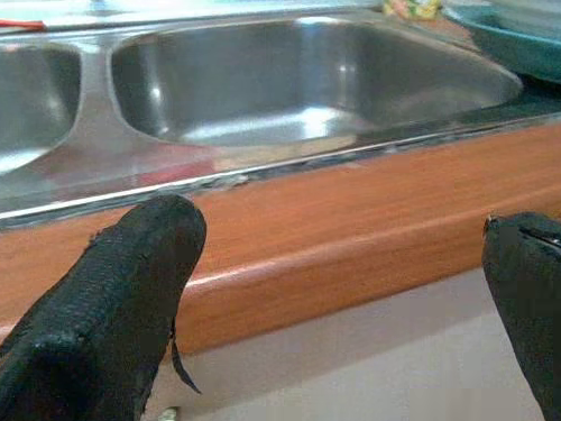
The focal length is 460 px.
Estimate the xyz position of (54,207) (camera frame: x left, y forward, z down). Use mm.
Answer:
(99, 203, -2)

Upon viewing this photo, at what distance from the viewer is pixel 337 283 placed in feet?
0.603

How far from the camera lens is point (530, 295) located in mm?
80

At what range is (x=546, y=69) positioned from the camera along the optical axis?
30.9 centimetres

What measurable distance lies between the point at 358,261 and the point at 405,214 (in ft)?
0.109

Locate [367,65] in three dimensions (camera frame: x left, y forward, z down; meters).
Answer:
(-0.118, 0.600, -0.195)

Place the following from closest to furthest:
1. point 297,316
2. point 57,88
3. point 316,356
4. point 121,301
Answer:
point 121,301, point 297,316, point 316,356, point 57,88

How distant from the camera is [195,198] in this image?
0.212m

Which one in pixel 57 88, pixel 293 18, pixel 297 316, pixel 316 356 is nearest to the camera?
pixel 297 316

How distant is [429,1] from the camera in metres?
0.605

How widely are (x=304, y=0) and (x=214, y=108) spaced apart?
0.708 ft

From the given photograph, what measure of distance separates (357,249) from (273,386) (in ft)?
0.329

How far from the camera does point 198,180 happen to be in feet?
0.733

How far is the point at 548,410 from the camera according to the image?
7.5 cm

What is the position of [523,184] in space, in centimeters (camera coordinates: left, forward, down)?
(-12.1, 21.9, -1.3)

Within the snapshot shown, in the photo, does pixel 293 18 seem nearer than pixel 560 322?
No

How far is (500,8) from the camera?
1.135ft

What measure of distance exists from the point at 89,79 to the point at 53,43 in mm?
181

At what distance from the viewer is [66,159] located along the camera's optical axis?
249 millimetres

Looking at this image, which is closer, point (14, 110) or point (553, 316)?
point (553, 316)

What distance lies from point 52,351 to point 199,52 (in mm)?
569

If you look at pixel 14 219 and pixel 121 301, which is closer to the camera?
pixel 121 301

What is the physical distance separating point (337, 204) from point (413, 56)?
389 millimetres
